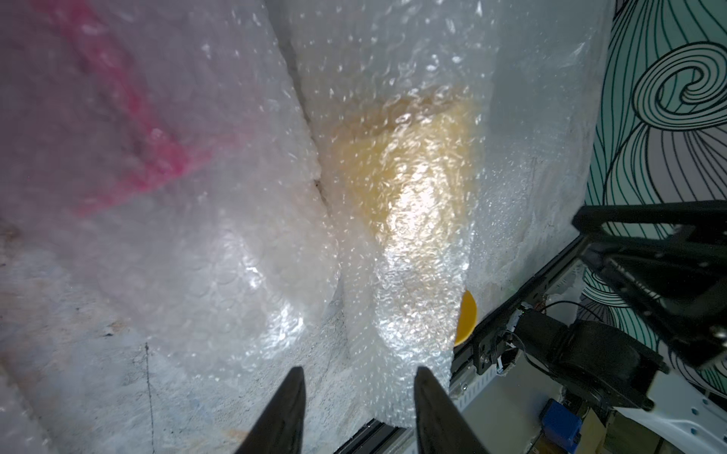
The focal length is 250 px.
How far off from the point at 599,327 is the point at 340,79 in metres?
0.423

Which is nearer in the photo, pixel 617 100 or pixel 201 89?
pixel 201 89

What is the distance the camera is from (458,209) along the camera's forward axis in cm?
12.1

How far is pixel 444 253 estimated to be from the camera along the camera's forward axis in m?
0.128

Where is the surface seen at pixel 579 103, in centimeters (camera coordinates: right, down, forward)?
(32.1, -17.3, 37.0)

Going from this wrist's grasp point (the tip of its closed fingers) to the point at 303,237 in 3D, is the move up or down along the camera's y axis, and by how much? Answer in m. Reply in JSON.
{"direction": "up", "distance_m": 0.047}

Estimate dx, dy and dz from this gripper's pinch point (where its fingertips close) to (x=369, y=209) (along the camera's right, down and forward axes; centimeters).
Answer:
(0.5, -5.9, 2.6)

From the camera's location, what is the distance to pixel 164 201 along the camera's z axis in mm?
86

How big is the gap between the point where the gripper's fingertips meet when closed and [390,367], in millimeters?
64

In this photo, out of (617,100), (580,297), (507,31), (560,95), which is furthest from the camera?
(580,297)

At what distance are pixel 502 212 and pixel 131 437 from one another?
39.3 centimetres

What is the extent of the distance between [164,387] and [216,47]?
185 mm

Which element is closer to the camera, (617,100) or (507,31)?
(507,31)

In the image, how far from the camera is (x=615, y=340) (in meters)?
0.309

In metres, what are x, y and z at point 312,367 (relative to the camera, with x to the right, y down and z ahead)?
(-0.040, 0.112, 0.219)

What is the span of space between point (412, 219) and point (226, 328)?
0.309ft

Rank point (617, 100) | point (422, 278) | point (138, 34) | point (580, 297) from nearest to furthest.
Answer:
point (138, 34) < point (422, 278) < point (617, 100) < point (580, 297)

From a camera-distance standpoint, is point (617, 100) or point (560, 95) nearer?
point (560, 95)

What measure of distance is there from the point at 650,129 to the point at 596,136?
68 mm

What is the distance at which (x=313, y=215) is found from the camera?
11.9cm

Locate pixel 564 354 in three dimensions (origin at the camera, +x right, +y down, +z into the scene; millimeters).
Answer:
(271, 155, 336)

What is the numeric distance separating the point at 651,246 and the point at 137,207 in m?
0.257

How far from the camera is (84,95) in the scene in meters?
0.071

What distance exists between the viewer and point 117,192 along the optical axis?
0.082 m

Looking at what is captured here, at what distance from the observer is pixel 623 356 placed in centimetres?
29.8

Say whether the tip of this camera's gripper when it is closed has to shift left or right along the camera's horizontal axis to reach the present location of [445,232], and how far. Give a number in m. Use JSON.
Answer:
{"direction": "right", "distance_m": 0.042}

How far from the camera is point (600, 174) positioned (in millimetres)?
501
